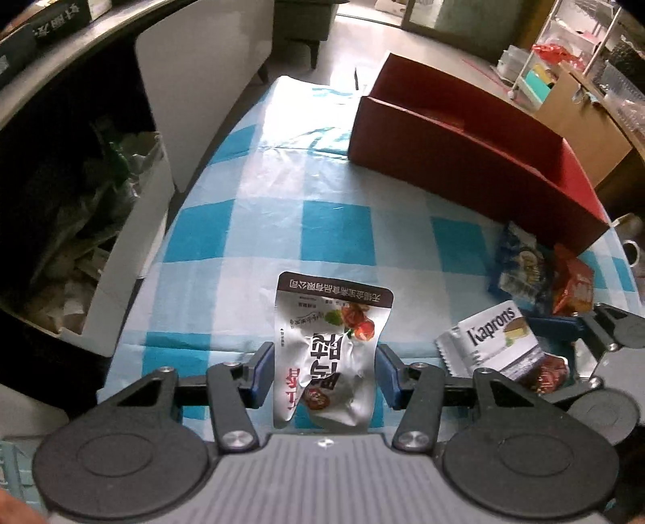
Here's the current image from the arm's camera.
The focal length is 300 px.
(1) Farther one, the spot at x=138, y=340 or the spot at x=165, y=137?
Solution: the spot at x=165, y=137
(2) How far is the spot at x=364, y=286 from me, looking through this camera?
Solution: about 15.9 centimetres
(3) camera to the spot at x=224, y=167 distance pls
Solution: about 25.2 centimetres
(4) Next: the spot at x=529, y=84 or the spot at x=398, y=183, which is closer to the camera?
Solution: the spot at x=398, y=183
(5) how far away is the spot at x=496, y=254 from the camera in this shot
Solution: about 23.5 centimetres
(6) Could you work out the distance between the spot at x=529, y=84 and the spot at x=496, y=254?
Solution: about 129.2 centimetres
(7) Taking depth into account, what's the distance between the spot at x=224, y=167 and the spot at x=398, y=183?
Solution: about 16.0 centimetres
